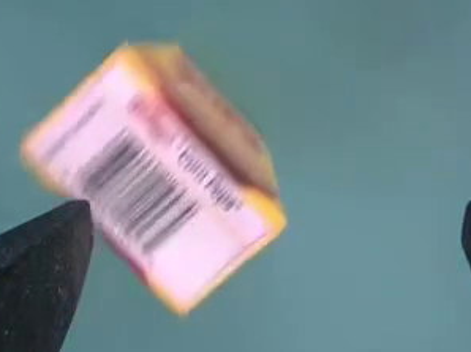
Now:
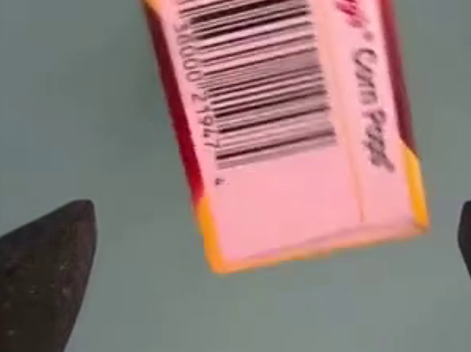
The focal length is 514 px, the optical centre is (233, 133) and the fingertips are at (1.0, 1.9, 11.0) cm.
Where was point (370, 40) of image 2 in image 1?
[183, 145]
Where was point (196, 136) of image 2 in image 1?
[126, 242]
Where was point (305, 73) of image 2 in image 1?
[159, 181]
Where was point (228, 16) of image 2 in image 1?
[105, 171]
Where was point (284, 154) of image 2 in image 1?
[176, 230]
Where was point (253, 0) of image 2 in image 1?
[112, 156]
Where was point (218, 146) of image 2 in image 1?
[140, 241]
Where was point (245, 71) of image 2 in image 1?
[129, 197]
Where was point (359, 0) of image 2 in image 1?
[164, 127]
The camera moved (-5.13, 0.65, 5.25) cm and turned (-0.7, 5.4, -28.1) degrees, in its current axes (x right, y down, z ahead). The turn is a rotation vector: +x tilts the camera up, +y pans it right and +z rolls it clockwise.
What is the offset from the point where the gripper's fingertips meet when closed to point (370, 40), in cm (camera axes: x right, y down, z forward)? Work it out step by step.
Match in image 1: (183, 145)
Lens distortion: small
With the camera's turn undone = (183, 145) rotated by (0.7, -5.4, 28.1) degrees = (137, 102)
Parallax in x = 137 - 370 = -233 px
Pixels from centre = 137 - 233 = -96 px
Depth = (focal length × move right - pixels from centre × move ahead) / parallax = (514 × (-5.13) - (-96) × 5.25) / (-233) = (-2636.82 - (-504)) / (-233) = -2132.82 / (-233) = 9.2 cm
Right of the camera = (x - centre x) × depth / focal length = (370 - 233) × 9.2 / 514 = 2.5 cm
Down from the camera = (y - centre y) × depth / focal length = (40 - 133) × 9.2 / 514 = -1.7 cm
Offset = (right, down, depth) - fingertips = (2.5, -1.7, 9.2) - (1.0, 1.9, 11.0) = (1.5, -3.6, -1.8) cm
Between the fingers? no
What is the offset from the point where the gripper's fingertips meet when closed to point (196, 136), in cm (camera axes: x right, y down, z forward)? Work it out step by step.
Match in image 1: (126, 242)
Lens distortion: small
With the camera's turn undone = (126, 242) rotated by (0.7, -5.4, 28.1) degrees = (38, 162)
Parallax in x = 38 - 196 = -158 px
Pixels from centre = 38 - 233 = -195 px
Depth = (focal length × move right - pixels from centre × move ahead) / parallax = (514 × (-5.13) - (-195) × 5.25) / (-158) = (-2636.82 - (-1023.75)) / (-158) = -1613.07 / (-158) = 10.2 cm
Right of the camera = (x - centre x) × depth / focal length = (196 - 233) × 10.2 / 514 = -0.7 cm
Down from the camera = (y - centre y) × depth / focal length = (136 - 133) × 10.2 / 514 = 0.1 cm
Offset = (right, down, depth) - fingertips = (-0.7, 0.1, 10.2) - (1.0, 1.9, 11.0) = (-1.7, -1.8, -0.8) cm
Between the fingers? no
